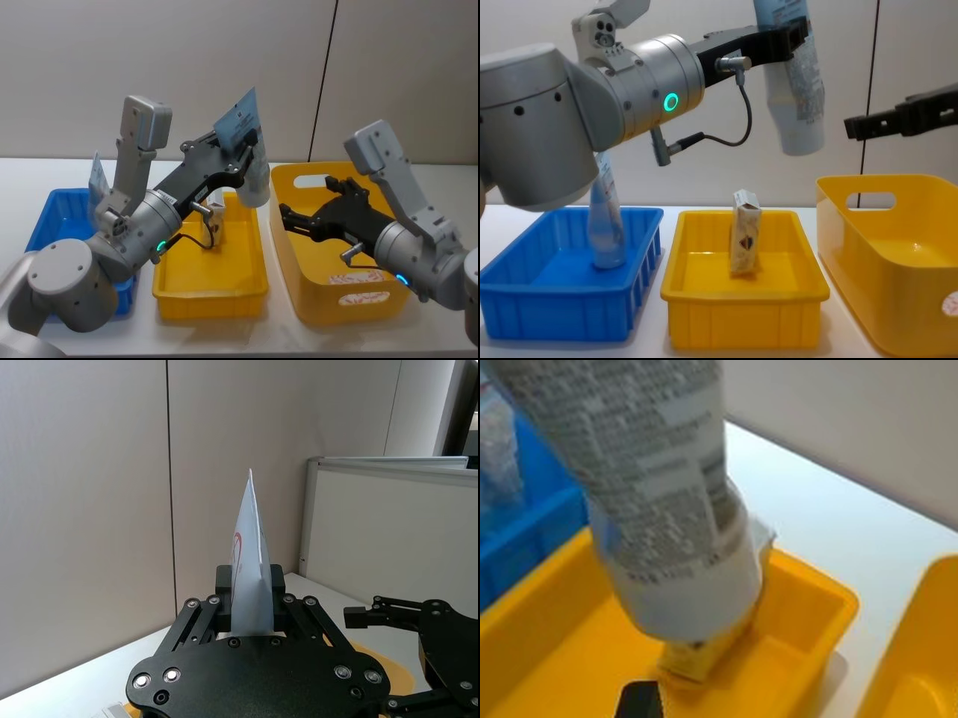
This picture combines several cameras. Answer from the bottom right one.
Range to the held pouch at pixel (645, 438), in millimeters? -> 165 mm.
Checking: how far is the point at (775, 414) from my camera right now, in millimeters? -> 676 mm.
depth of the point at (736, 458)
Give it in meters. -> 0.658 m.
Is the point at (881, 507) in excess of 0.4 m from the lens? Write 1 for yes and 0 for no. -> 1
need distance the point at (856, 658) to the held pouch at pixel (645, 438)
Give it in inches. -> 14.7 in.
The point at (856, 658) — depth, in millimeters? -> 502 mm.
